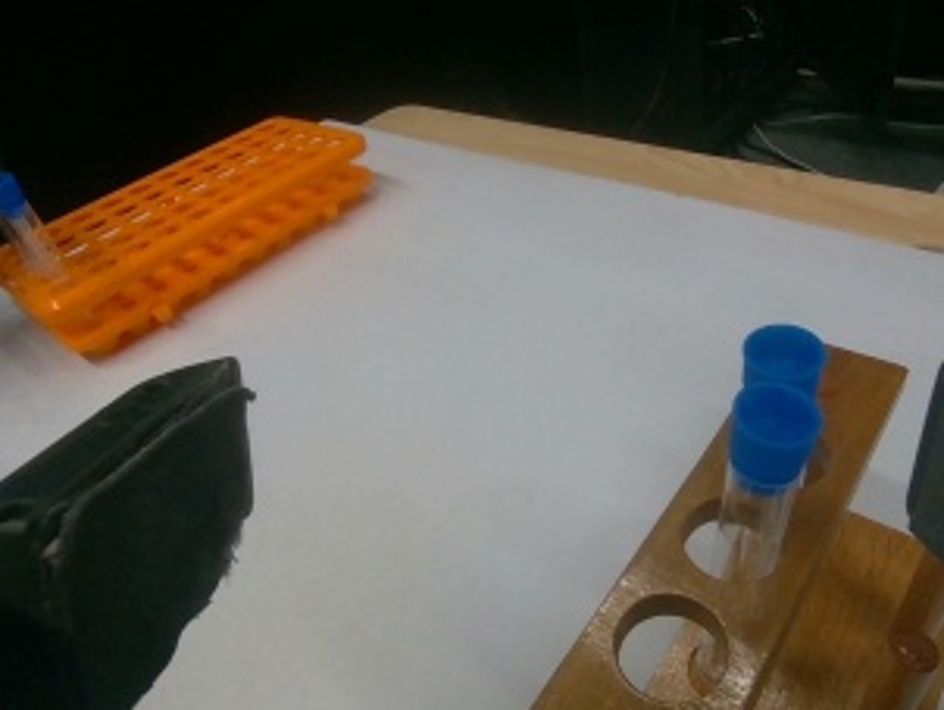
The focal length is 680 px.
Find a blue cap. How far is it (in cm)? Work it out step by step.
Pixel: (779, 414)
Endpoints: (775, 386), (775, 492)
Apparent span = 492 - 386 = 106 px
Real span: about 2.0 cm
Distance = focal length * real span / apparent span = 680 * 2.0 / 106 = 12.8 cm
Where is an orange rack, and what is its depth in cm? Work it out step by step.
Pixel: (189, 226)
Endpoints: (28, 313), (364, 146)
Apparent span = sqrt((364 - 28)^2 + (313 - 146)^2) = 375 px
Real span: about 23.7 cm
Distance = focal length * real span / apparent span = 680 * 23.7 / 375 = 43.0 cm
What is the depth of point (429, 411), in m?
0.33
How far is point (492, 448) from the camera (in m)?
0.30
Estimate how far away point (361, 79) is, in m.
1.37
